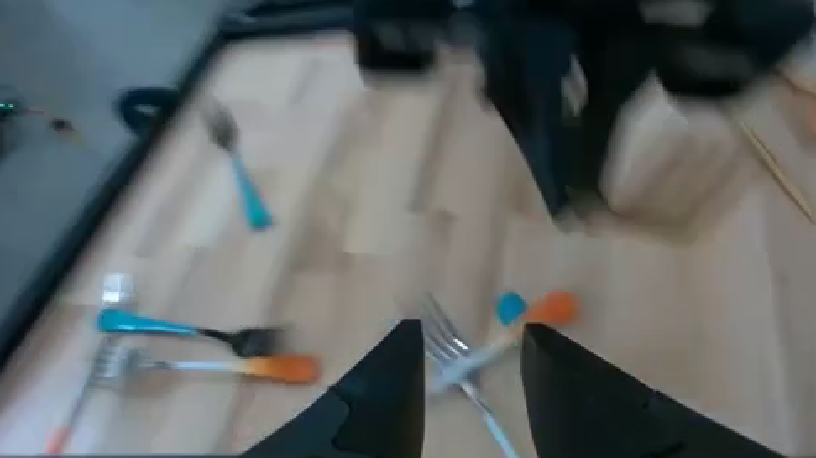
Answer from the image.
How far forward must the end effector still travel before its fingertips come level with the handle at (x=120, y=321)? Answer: approximately 0.310 metres
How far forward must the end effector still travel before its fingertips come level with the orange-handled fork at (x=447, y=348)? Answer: approximately 0.231 metres
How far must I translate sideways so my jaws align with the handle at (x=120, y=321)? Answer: 0.268 metres left
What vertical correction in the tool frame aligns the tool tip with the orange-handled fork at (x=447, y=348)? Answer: 0.135 metres down
